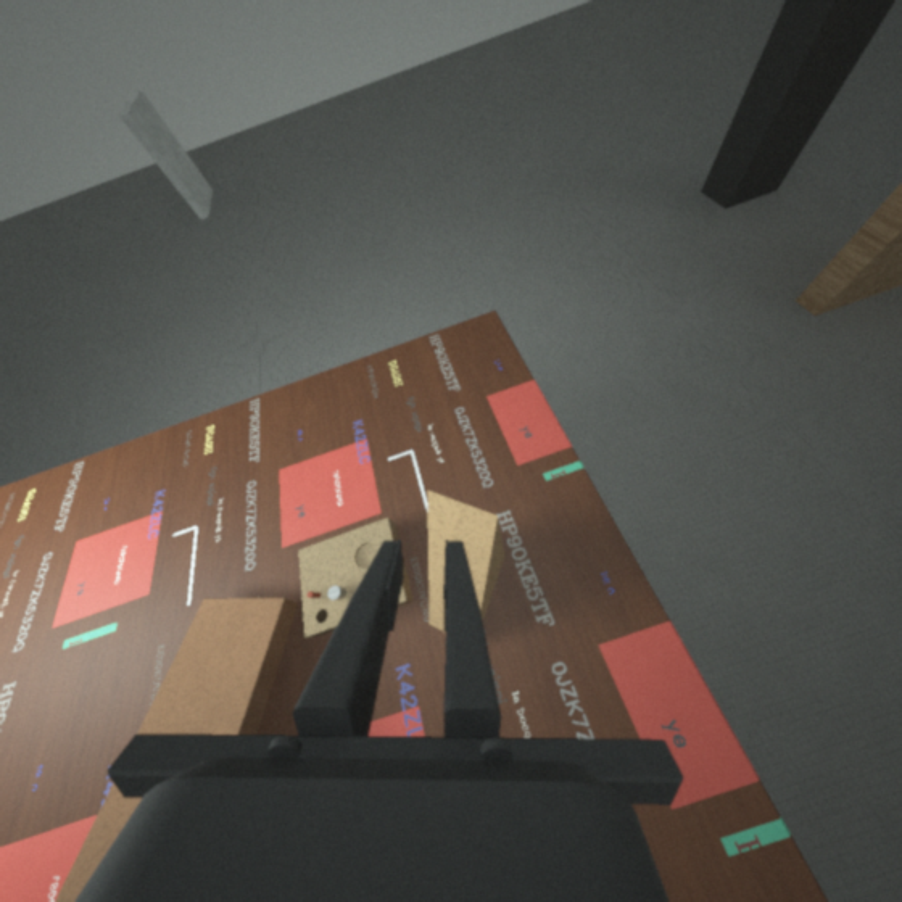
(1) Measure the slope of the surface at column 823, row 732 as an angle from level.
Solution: 0 deg
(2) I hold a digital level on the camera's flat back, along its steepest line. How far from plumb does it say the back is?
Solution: 62 deg
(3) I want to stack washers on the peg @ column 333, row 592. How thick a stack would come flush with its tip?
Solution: 1.2 cm
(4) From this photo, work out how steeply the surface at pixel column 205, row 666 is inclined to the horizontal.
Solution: 13 deg
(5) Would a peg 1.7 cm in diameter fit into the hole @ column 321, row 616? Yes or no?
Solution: No
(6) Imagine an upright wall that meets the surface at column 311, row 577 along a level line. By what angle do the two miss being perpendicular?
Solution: 0 deg
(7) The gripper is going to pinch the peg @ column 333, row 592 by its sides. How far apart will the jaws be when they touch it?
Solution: 1.1 cm
